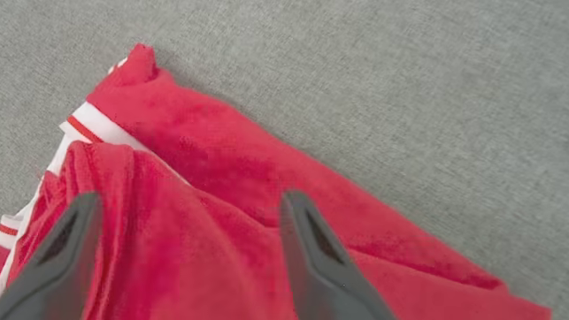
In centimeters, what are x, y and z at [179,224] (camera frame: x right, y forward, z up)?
(-3.6, 14.9, -2.3)

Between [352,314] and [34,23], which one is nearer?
[352,314]

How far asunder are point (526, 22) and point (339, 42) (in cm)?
8.5

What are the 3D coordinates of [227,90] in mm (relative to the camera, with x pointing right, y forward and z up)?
(-28, 223, 35)

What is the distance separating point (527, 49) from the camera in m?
0.23

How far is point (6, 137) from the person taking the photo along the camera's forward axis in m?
0.23

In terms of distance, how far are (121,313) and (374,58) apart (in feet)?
0.53

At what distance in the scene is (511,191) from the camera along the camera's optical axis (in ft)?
0.69

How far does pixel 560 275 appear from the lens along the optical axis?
0.20 meters

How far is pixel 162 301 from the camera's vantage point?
0.14m

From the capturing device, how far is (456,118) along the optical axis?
0.718 feet

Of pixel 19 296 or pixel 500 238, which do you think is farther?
pixel 500 238

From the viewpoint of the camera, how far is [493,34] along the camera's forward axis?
0.23 metres

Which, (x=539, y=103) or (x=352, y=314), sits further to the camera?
(x=539, y=103)

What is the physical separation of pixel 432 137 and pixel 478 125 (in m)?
0.02

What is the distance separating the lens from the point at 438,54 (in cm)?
22.7
